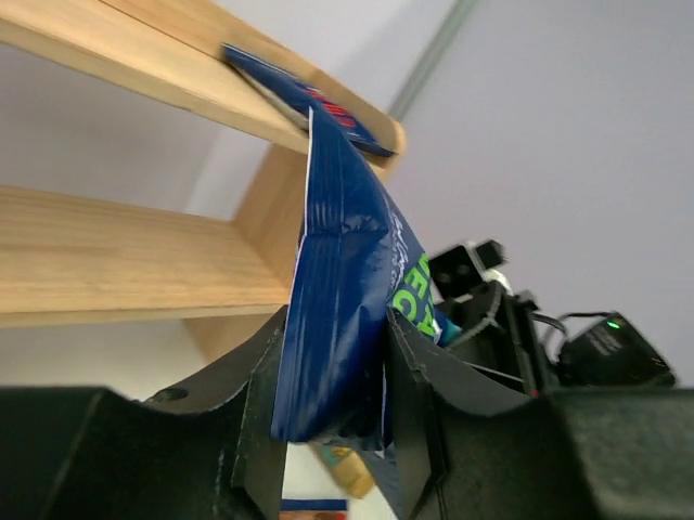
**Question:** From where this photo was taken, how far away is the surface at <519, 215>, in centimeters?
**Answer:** 80.2

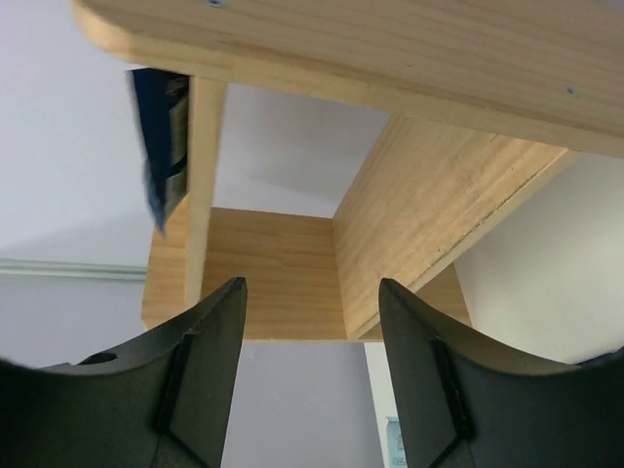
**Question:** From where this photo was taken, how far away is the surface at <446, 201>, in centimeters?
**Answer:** 33.6

